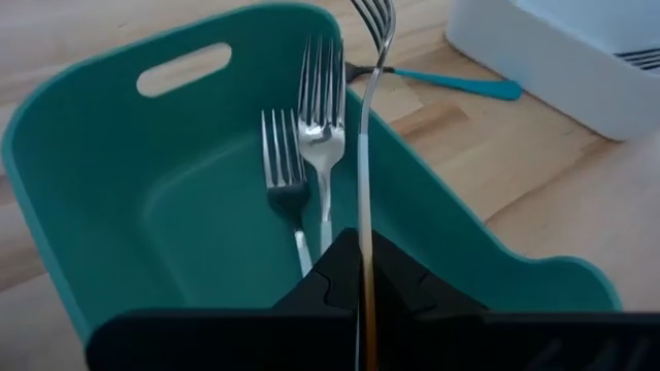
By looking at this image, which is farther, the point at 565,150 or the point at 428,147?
the point at 565,150

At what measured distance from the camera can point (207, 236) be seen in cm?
17.6

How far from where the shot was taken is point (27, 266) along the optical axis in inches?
6.35

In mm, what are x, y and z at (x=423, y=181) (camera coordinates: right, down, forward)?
(46, -3, 169)

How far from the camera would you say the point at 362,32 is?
0.278m

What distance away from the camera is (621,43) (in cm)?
31.8

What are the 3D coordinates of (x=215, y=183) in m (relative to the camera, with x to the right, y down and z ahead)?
(-0.067, -0.003, 0.192)

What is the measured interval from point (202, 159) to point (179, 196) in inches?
1.02

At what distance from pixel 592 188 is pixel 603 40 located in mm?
177

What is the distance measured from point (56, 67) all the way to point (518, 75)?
1.097 ft

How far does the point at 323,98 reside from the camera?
0.172 m

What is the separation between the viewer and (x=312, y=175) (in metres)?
0.200

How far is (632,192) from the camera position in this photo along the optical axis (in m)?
0.255

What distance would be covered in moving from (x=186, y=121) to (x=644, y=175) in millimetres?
340

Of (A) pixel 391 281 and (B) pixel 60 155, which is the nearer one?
(A) pixel 391 281

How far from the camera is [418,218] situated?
0.182m

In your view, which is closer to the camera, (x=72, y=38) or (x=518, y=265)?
(x=518, y=265)
